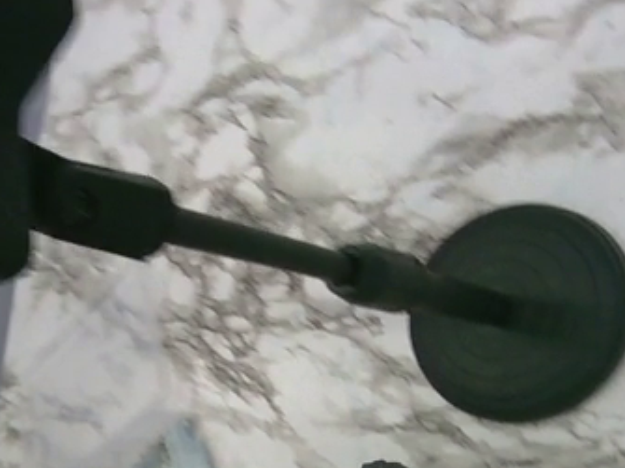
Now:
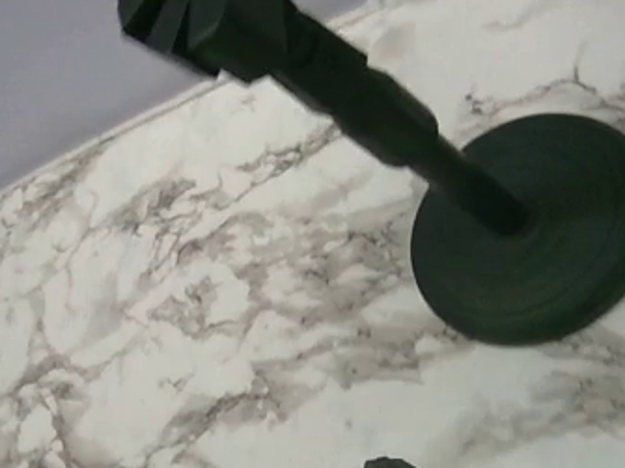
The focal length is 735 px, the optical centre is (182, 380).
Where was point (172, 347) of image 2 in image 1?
[445, 53]
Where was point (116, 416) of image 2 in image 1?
[347, 139]
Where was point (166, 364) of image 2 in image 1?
[434, 75]
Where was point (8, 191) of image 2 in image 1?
out of view
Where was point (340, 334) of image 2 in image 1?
out of view
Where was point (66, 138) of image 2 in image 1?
out of view
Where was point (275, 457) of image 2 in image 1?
[598, 197]
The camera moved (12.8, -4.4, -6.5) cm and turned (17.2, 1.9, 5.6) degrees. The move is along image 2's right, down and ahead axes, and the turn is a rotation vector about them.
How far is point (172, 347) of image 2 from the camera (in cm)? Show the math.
Same point in image 1: (445, 53)
Lens distortion: small
Corrected for the turn = (445, 53) rotated by (-17.2, -1.9, -5.6) degrees = (377, 274)
Disparity in x = 377 - 172 = 205 px
Pixels from centre = 377 - 182 = 195 px
Depth = (focal length · move right - pixels from centre · move ahead) / disparity = (735 · 12.8 - 195 · (-6.5)) / 205 = (9408 - (-1267.5)) / 205 = 10675.5 / 205 = 52.1 cm
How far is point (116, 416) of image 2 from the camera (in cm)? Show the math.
Same point in image 1: (347, 139)
Lens distortion: small
Corrected for the turn = (347, 139) rotated by (-17.2, -1.9, -5.6) degrees = (301, 356)
Disparity in x = 301 - 116 = 185 px
Pixels from centre = 301 - 182 = 119 px
Depth = (focal length · move right - pixels from centre · move ahead) / disparity = (735 · 12.8 - 119 · (-6.5)) / 185 = (9408 - (-773.5)) / 185 = 10181.5 / 185 = 55.0 cm
